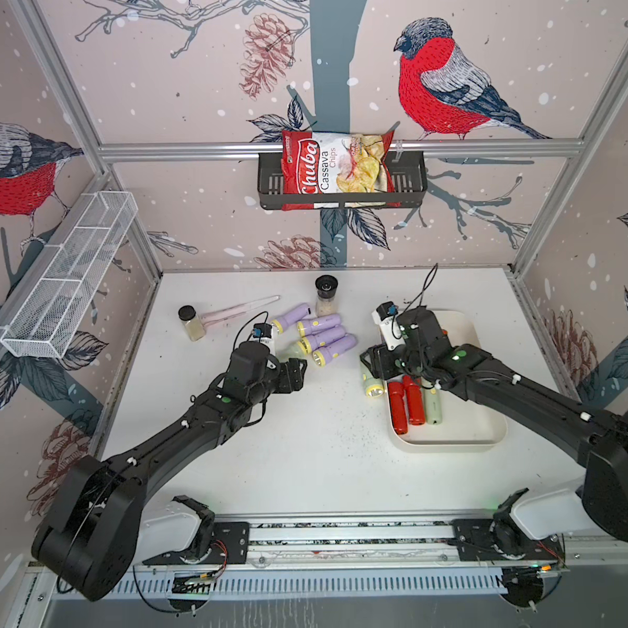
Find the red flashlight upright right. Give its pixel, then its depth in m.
(396, 391), 0.918 m
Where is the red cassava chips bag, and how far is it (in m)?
(312, 162), 0.886 m
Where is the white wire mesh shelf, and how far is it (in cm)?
(44, 327), 70.7 cm
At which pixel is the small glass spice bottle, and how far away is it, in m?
(187, 314), 1.000 m
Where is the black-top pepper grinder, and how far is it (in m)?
(326, 285), 1.038 m
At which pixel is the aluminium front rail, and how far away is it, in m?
(406, 545), 0.757 m
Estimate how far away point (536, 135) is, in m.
0.950
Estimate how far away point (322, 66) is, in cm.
84.5
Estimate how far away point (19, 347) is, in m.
0.669
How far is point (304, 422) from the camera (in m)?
0.910
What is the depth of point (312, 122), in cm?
93.3
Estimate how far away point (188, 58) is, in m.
0.820
